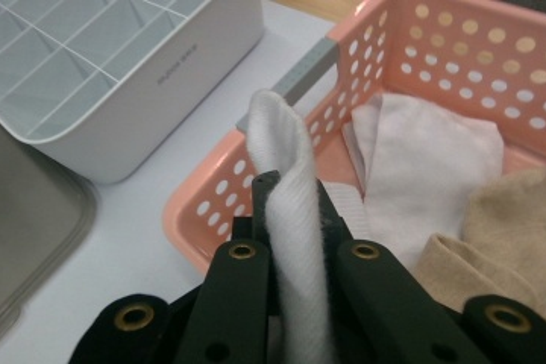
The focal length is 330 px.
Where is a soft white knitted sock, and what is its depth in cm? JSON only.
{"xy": [290, 244], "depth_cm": 7.7}
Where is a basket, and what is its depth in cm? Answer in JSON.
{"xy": [480, 56], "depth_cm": 20.2}
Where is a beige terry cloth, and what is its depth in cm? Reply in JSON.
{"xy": [516, 260], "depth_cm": 18.1}
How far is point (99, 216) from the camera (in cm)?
27.3
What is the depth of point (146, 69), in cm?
23.1
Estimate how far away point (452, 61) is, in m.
0.216
